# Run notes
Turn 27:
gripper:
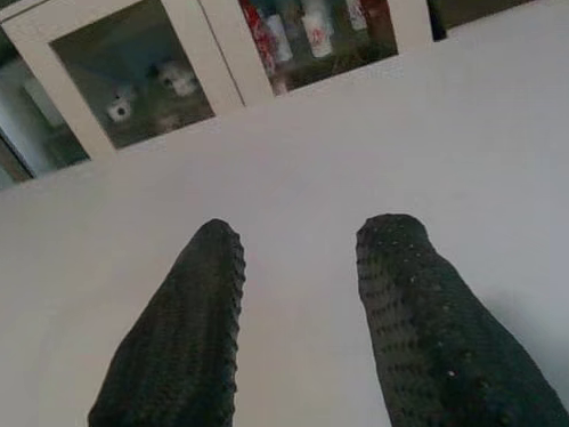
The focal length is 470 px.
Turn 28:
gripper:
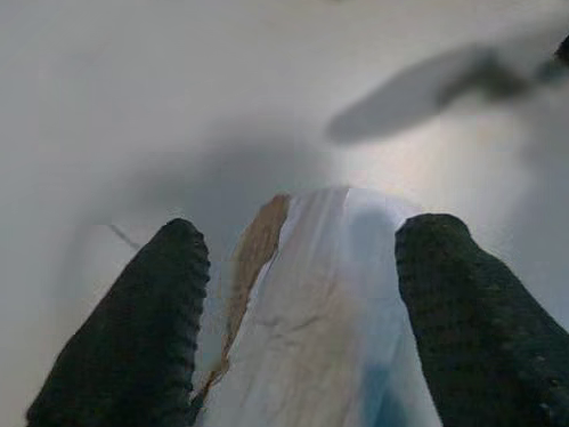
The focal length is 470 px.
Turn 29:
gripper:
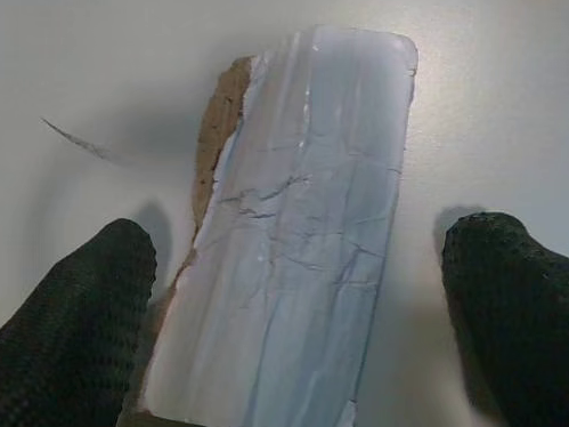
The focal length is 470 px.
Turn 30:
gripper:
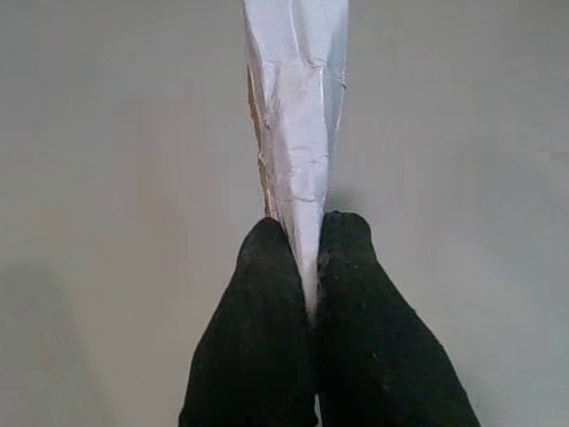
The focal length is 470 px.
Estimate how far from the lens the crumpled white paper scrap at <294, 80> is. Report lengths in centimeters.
9.3
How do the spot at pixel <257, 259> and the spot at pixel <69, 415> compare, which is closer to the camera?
spot at pixel <257, 259>
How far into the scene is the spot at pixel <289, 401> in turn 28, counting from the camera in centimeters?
10.6
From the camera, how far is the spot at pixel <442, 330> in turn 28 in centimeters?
7.5
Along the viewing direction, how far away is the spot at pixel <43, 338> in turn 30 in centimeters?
15.8
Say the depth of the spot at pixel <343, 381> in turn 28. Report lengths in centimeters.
10.9
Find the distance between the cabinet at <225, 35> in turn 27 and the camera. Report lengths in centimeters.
83.2
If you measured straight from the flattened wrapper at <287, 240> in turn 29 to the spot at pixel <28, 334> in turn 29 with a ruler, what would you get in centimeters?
4.9
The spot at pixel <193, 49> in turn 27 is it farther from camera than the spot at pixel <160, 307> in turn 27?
yep
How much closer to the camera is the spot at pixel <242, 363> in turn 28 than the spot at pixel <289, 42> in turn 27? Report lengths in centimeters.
79.5
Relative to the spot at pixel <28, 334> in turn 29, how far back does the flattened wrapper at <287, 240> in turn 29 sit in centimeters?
3.1
